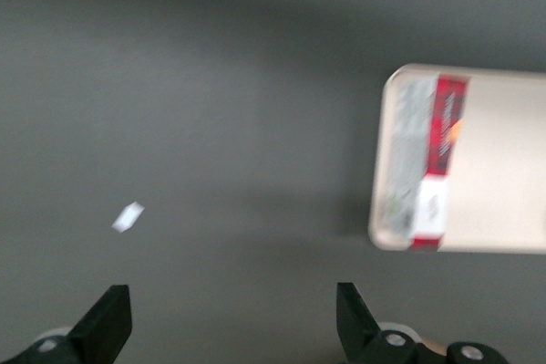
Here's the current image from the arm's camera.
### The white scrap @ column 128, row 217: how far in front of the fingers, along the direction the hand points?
Still 33.4 centimetres.

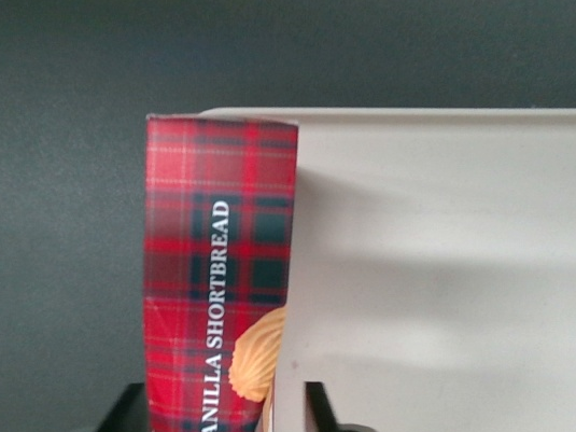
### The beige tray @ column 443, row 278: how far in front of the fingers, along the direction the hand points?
Still 5.9 centimetres.

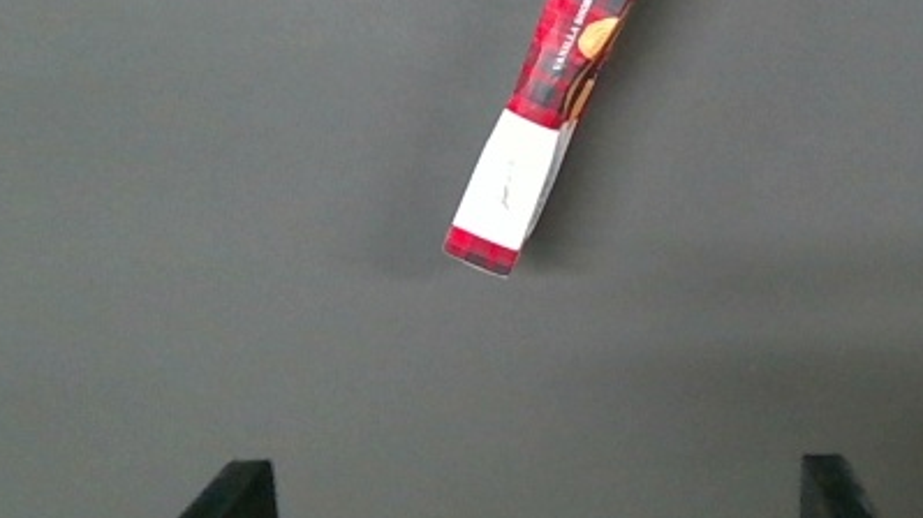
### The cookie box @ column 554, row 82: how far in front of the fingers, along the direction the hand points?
Still 33.7 centimetres.

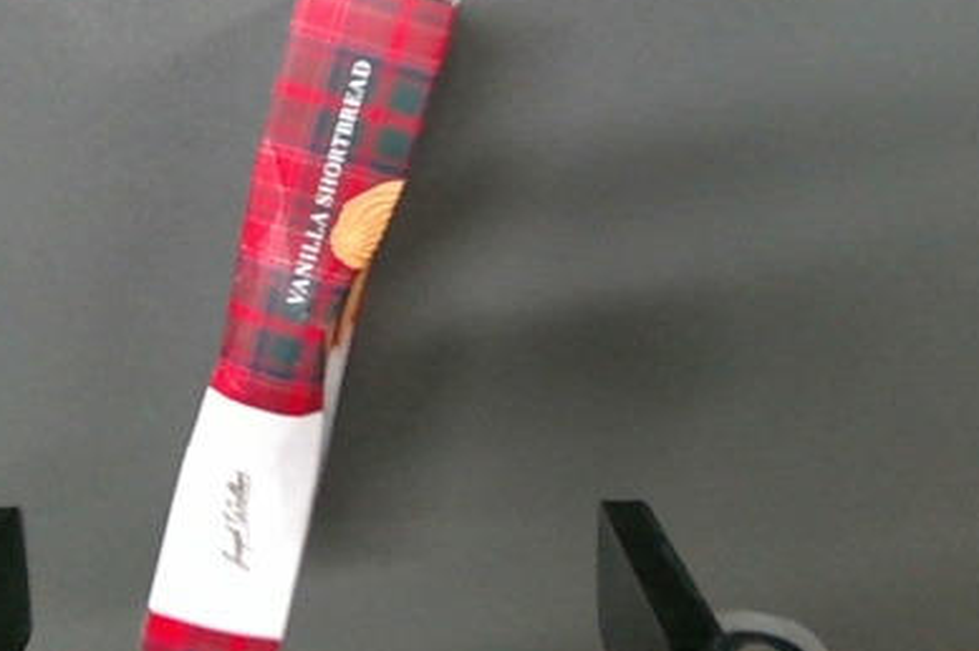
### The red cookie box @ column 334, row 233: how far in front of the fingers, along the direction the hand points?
Still 10.1 centimetres.

